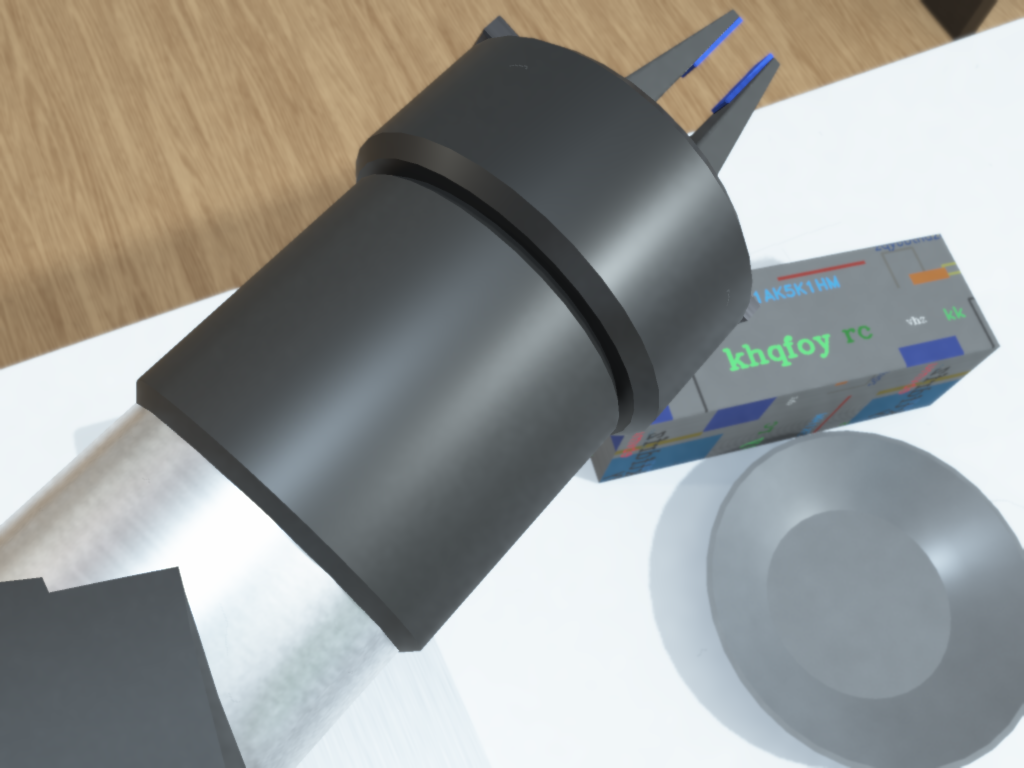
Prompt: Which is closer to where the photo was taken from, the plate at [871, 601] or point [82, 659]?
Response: point [82, 659]

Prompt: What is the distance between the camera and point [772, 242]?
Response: roughly 0.587 m

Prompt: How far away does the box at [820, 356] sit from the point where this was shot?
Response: roughly 0.470 m

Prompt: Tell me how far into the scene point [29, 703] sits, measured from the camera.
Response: roughly 0.137 m

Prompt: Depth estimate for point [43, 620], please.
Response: roughly 0.146 m

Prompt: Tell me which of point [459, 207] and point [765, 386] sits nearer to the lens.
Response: point [459, 207]

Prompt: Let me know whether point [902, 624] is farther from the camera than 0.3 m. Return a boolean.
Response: true

